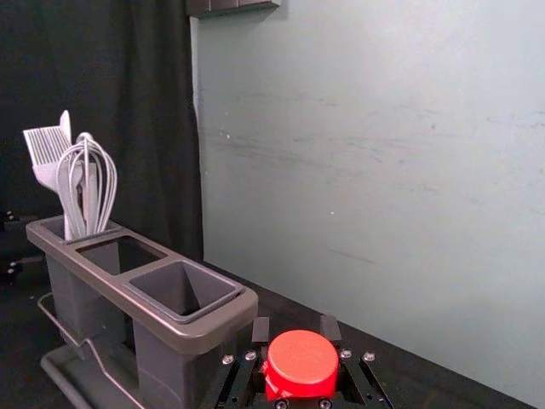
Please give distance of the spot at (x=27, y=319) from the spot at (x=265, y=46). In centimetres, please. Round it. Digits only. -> 68
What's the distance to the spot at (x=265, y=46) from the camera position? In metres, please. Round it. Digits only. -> 0.76
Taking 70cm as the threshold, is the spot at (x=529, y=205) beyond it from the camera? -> no
